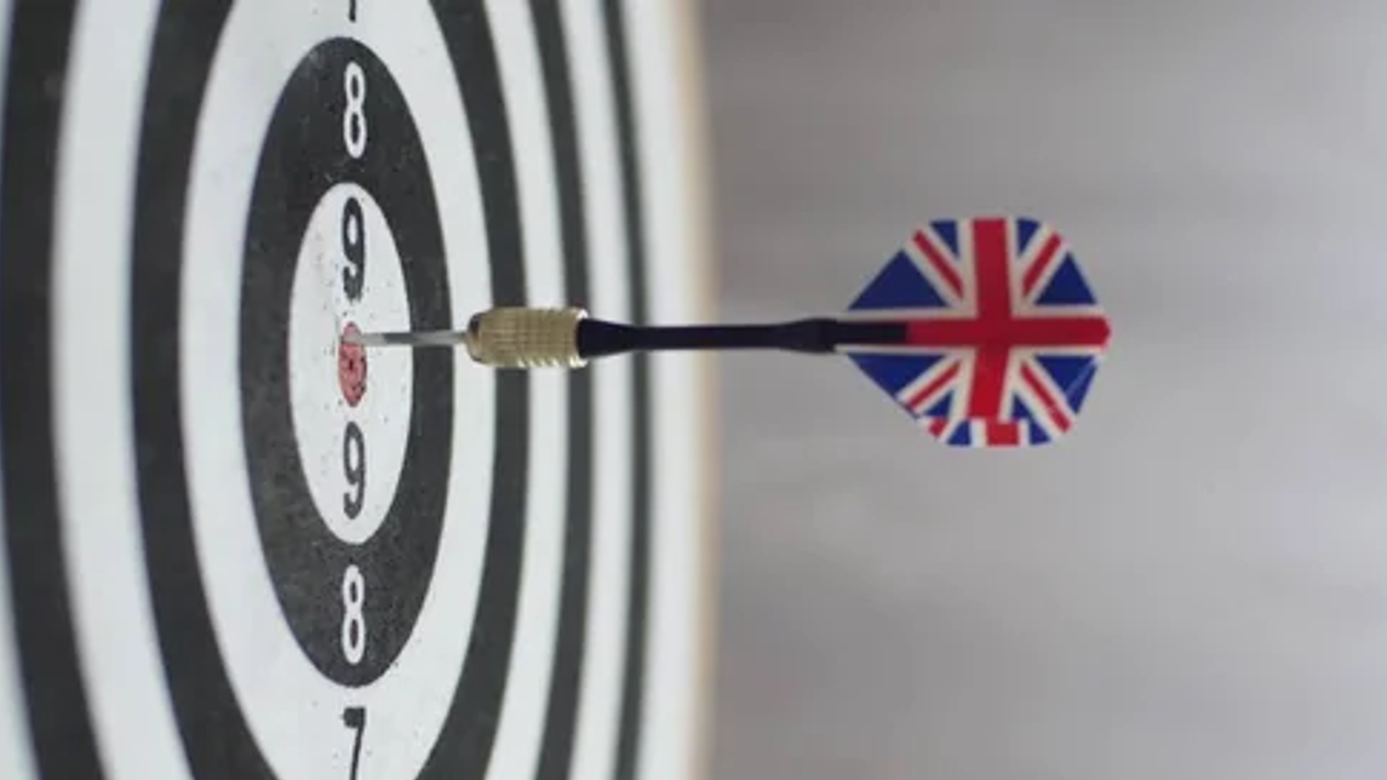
What's the additional depth of the surface at <955, 96> compared with the surface at <402, 265>? I need it in cm. Answer in JSON.
Answer:
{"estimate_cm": 9.3}
Tell me the distance from the camera to the dart. I need it in cm. Answer in JSON.
Answer:
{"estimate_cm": 42.2}
how far the surface at <93, 509> from the dart at <906, 334>
I need it in cm. Answer in JSON.
Answer:
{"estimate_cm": 13.0}
